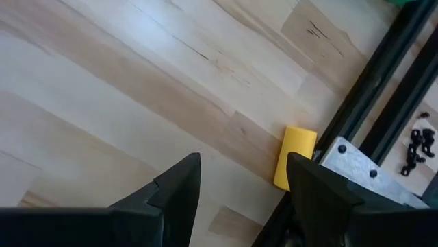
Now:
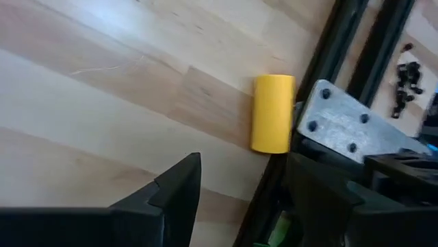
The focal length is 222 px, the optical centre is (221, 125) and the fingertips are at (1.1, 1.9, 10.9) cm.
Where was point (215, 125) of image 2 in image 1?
[247, 159]
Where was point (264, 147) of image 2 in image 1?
[283, 184]
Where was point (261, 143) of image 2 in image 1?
[281, 180]
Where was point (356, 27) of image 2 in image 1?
[379, 93]
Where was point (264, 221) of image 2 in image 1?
[272, 245]
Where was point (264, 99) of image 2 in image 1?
[290, 146]
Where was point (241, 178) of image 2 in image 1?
[258, 205]
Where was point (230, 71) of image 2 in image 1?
[266, 118]
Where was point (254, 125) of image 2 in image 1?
[279, 164]
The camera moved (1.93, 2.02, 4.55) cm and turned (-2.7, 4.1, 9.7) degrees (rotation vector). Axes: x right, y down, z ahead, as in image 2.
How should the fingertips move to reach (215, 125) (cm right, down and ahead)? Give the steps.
Same point in image 1: (247, 159)
Lens distortion: small
With the camera's turn undone = (247, 159) rotated by (2.7, -4.1, -9.7) degrees = (235, 145)
Shift in x = 235 - 215 = 20 px
Pixels from centre = 235 - 221 = 14 px
Depth = (focal length * move right - pixels from centre * move ahead) / shift = (222 * 1.93 - 14 * 4.55) / 20 = (428.46 - 63.7) / 20 = 364.76 / 20 = 18.2 cm
Right of the camera = (x - centre x) * depth / focal length = (215 - 221) * 18.2 / 222 = -0.5 cm
Down from the camera = (y - centre y) * depth / focal length = (125 - 125) * 18.2 / 222 = 0.0 cm
Offset = (right, down, depth) - fingertips = (-0.5, 0.0, 18.2) - (1.1, 1.9, 10.9) = (-1.6, -1.9, 7.3) cm
Would the fingertips close on that exact spot? no
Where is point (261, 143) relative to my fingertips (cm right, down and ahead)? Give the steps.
Same point in image 1: (281, 180)
Lens distortion: small
With the camera's turn undone = (281, 180) rotated by (2.7, -4.1, -9.7) degrees = (271, 159)
Shift in y = 159 - 143 = 16 px
Pixels from centre = 159 - 125 = 34 px
Depth = (focal length * move down - pixels from centre * move ahead) / shift = (222 * 2.02 - 34 * 4.55) / 16 = (448.44 - 154.7) / 16 = 293.74 / 16 = 18.4 cm
Right of the camera = (x - centre x) * depth / focal length = (261 - 221) * 18.4 / 222 = 3.3 cm
Down from the camera = (y - centre y) * depth / focal length = (143 - 125) * 18.4 / 222 = 1.5 cm
Offset = (right, down, depth) - fingertips = (3.3, 1.5, 18.4) - (1.1, 1.9, 10.9) = (2.2, -0.4, 7.5) cm
Would the fingertips close on that exact spot? no
